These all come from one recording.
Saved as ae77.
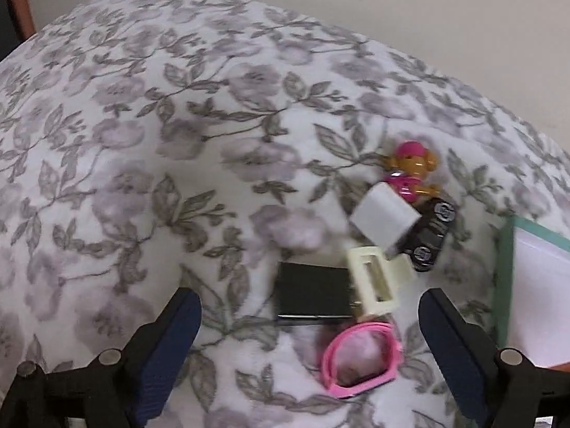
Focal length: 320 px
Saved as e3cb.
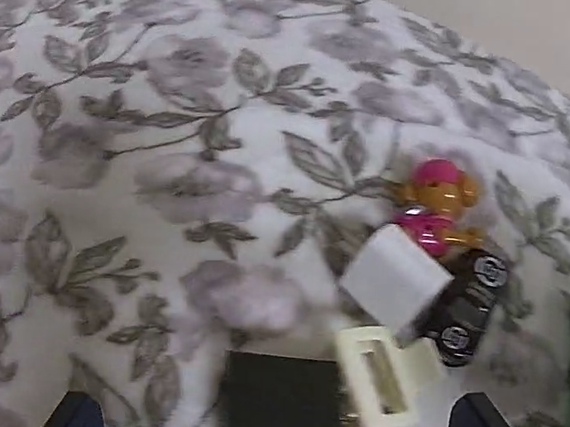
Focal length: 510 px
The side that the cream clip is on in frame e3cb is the right.
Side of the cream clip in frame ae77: right.
